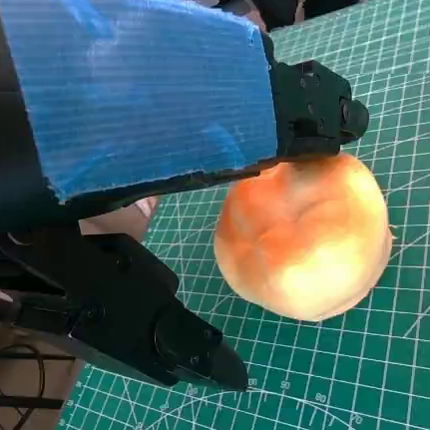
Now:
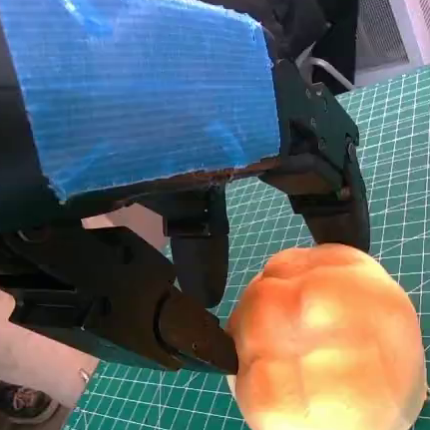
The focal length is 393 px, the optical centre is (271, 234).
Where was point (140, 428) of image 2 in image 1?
hidden
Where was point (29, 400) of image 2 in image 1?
hidden
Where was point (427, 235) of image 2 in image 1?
out of view
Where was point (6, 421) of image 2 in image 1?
[11, 333]
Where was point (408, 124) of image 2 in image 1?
out of view
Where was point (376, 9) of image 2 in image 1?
out of view
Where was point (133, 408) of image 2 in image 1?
hidden
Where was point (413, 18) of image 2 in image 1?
out of view
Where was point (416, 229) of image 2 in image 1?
out of view
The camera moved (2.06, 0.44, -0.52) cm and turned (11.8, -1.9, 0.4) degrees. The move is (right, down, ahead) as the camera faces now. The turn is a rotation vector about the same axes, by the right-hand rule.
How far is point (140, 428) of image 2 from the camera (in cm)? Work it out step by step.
Same point in image 1: hidden, so can't triangulate
Estimated depth ≈ 18.9 cm
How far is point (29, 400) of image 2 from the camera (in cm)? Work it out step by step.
Same point in image 1: hidden, so can't triangulate
Estimated depth ≈ 134.7 cm
